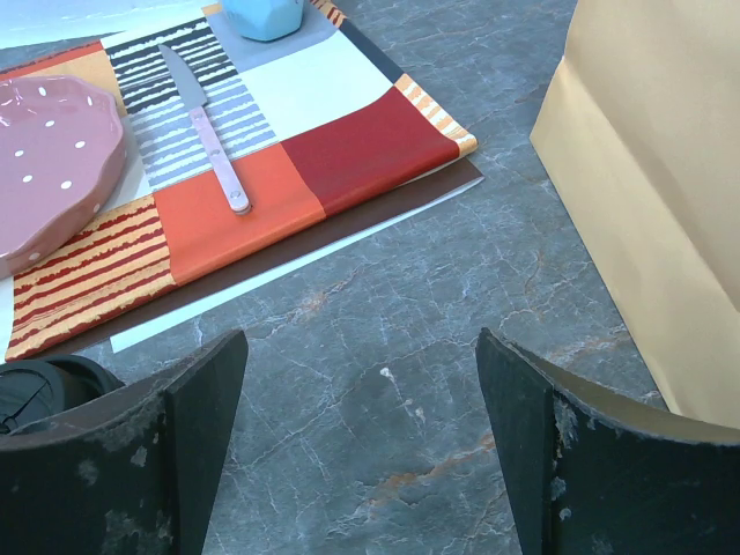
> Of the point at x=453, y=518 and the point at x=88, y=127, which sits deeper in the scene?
Ranking the point at x=453, y=518 and the point at x=88, y=127 by depth, the farther comes out as the point at x=88, y=127.
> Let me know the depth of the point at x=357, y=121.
Seen from the camera, the point at x=357, y=121 lies at a depth of 12.3 inches.
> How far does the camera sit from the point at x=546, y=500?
The point at x=546, y=500 appears at a camera distance of 3.8 inches.
